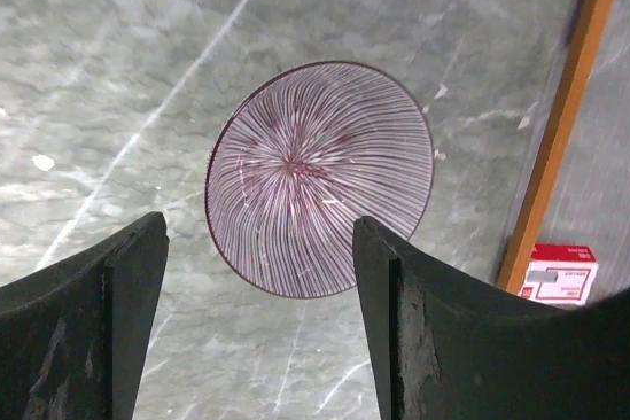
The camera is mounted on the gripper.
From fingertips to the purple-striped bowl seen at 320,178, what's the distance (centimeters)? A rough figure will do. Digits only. 11
